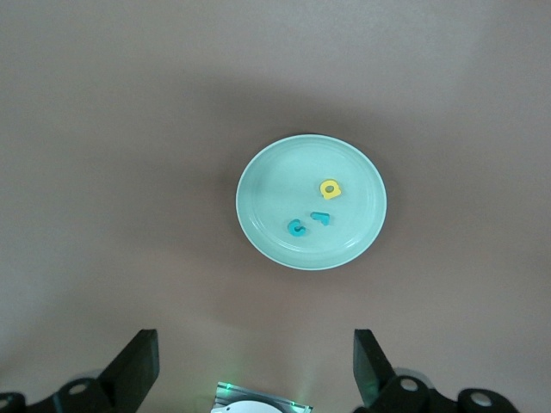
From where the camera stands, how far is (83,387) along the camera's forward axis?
0.103 metres

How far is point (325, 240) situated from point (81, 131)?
0.372 meters

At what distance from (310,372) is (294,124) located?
46.0cm

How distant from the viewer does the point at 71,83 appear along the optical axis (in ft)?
1.403

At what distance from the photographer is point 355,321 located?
0.552 metres

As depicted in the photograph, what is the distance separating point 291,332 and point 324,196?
0.266 meters

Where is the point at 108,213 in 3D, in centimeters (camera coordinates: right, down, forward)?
(-26.0, 0.5, 51.0)

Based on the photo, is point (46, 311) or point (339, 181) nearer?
point (339, 181)

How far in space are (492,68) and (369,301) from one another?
35.7cm

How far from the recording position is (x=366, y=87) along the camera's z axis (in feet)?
1.288

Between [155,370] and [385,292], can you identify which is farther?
[385,292]

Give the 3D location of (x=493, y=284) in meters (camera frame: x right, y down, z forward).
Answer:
(0.321, 0.110, 0.493)

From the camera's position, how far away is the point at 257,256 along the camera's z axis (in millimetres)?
515

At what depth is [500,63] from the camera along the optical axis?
1.203 feet

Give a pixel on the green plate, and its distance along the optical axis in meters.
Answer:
(274,187), 0.456 meters

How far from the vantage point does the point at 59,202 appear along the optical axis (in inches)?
20.08

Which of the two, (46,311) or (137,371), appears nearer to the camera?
(137,371)

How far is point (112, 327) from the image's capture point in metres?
0.622
